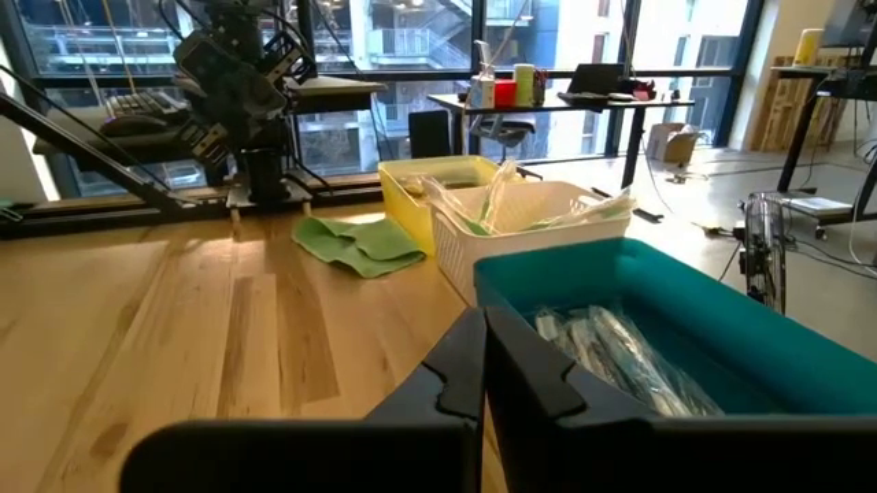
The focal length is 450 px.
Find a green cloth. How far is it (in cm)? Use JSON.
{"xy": [373, 247], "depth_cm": 57.1}
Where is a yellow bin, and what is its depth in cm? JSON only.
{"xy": [461, 171], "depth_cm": 80.9}
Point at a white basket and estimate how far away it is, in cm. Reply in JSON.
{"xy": [537, 200], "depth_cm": 57.5}
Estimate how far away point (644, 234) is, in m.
2.796
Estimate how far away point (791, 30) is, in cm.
440.1
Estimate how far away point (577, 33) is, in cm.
392.7
